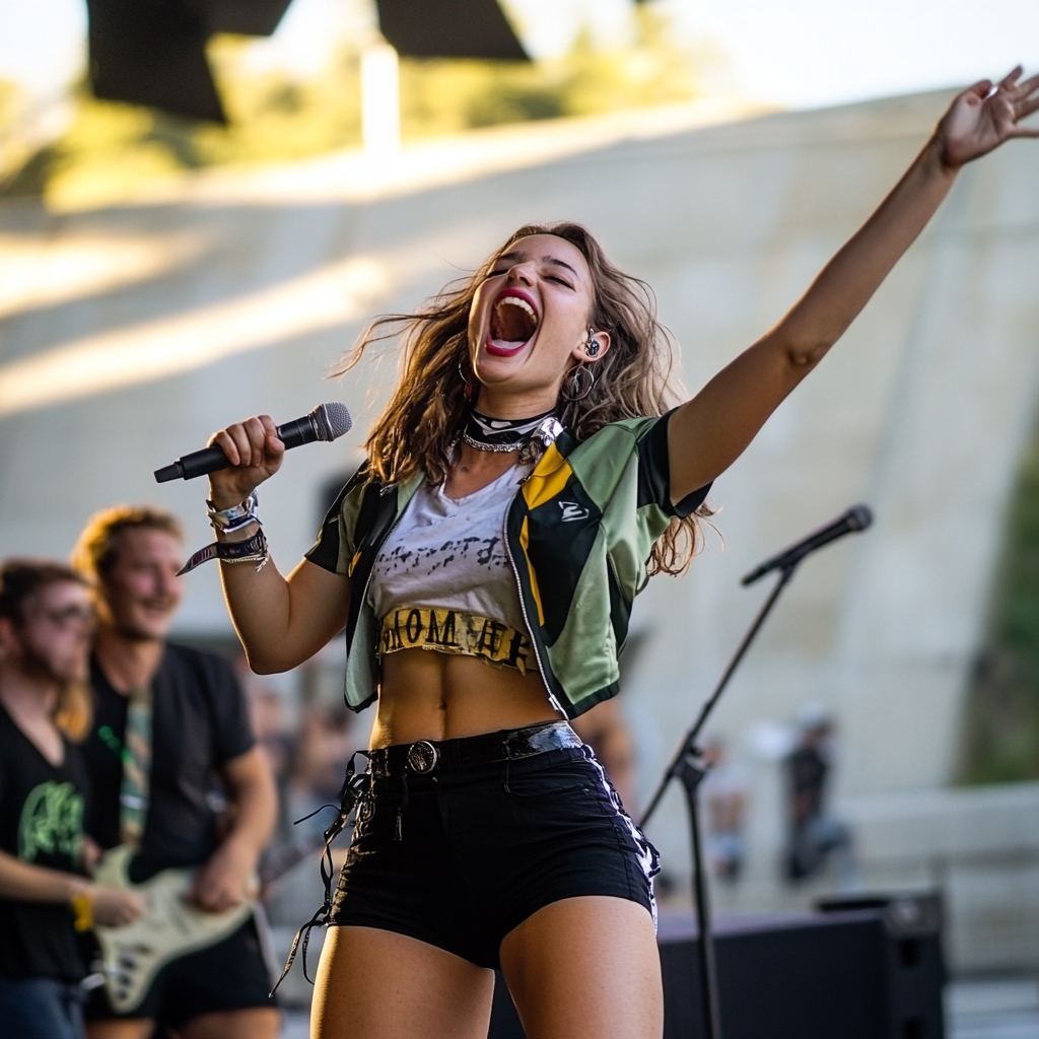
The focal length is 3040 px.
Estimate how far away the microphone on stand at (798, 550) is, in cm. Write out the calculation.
Edge pixels: (742, 578), (871, 511)
Real span ≈ 38.4 cm
Span in pixels = √((871 − 742)² + (578 − 511)²) = 145 px
Depth = focal length × real span ÷ span in pixels = 3040 × 38.4 ÷ 145 = 805.1 cm
